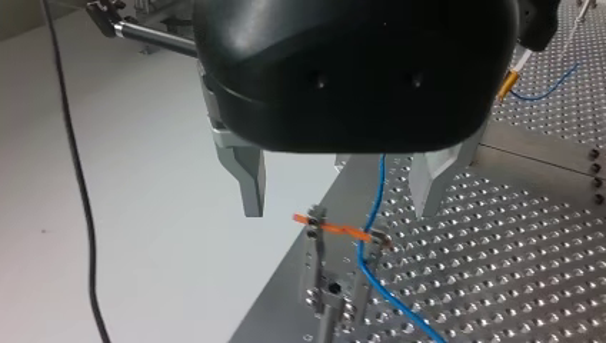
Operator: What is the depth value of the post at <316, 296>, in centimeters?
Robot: 20.2
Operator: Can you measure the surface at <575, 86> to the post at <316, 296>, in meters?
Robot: 0.630
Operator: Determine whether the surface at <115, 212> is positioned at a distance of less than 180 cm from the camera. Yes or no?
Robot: yes
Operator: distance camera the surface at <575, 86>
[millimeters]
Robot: 650
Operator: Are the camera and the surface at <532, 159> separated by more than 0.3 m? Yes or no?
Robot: yes
